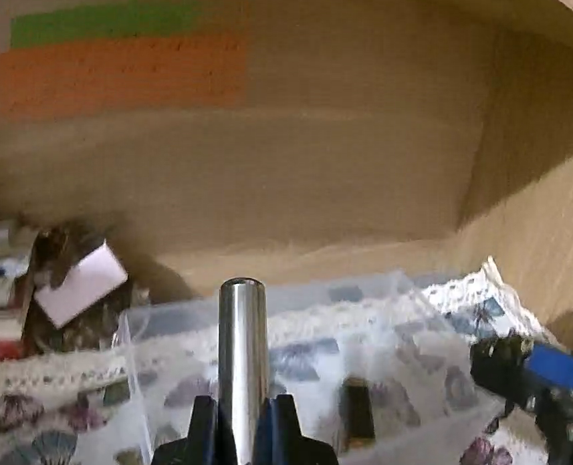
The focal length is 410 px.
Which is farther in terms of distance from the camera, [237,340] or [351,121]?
[351,121]

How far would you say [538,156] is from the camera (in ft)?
1.313

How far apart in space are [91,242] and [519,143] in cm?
45.7

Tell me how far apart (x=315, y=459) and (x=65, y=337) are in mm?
271

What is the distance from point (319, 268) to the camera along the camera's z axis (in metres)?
0.476

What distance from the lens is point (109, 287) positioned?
0.294 m

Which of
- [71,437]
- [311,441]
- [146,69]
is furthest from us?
[146,69]

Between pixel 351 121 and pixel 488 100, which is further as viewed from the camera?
pixel 488 100

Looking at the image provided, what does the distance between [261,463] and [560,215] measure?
1.398 feet

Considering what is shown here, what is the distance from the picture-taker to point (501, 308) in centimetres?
45.1

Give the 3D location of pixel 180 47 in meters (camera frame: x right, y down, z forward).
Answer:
(-0.079, -0.152, 0.300)

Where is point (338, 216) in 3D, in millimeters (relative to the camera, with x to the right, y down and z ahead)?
(57, -19, 451)

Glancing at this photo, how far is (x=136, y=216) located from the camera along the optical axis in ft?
1.164

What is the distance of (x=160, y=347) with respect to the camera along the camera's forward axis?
316 millimetres

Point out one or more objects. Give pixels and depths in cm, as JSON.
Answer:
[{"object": "shiny metal cylinder", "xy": [243, 409], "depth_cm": 10.6}, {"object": "butterfly cloth", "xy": [45, 462], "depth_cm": 21.8}]

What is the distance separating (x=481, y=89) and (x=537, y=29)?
0.440 ft

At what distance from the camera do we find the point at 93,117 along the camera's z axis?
0.298 metres

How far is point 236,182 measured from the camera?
383 millimetres
